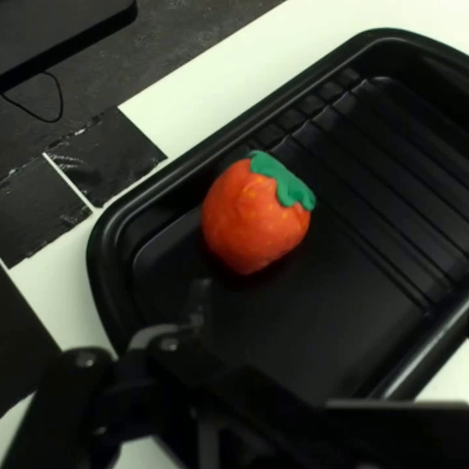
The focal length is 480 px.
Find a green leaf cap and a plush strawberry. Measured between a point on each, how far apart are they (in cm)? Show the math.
Green leaf cap: at (286, 182), depth ≈ 21.4 cm
Plush strawberry: at (255, 218), depth ≈ 20.9 cm
Offset across the image ≈ 2.2 cm
Depth offset = 21.4 - 20.9 = 0.5 cm
Straight-line distance = √(offset across the image² + depth offset²) = √(2.2² + 0.5²) = 2.3 cm
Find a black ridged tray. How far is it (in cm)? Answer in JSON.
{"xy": [401, 188], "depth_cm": 26.9}
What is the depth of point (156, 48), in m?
1.298
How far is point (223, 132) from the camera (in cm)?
25.0
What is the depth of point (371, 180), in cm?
27.1
